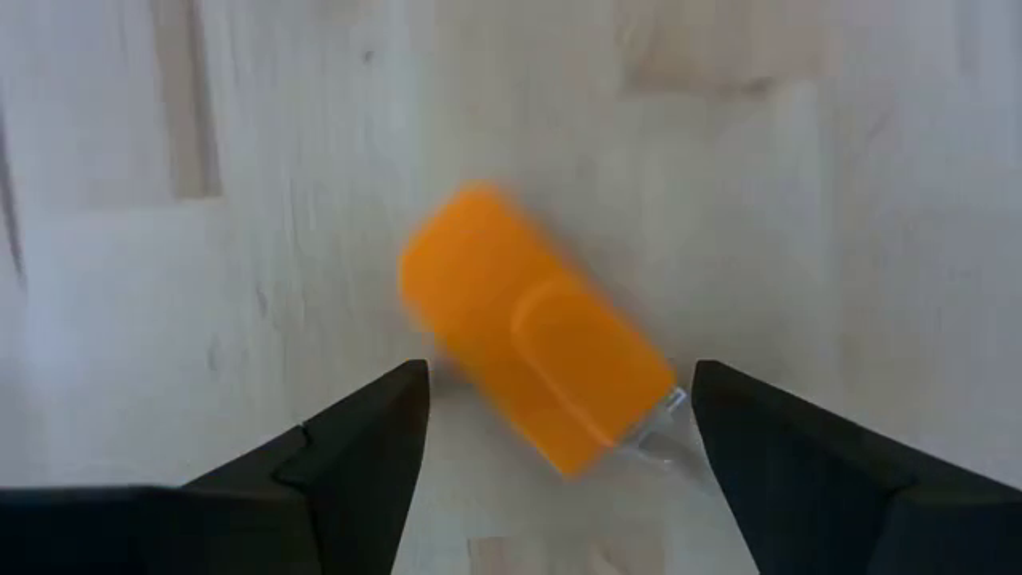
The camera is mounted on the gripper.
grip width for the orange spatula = 1.2 inches
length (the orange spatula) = 2.4 inches
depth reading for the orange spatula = 4.2 inches
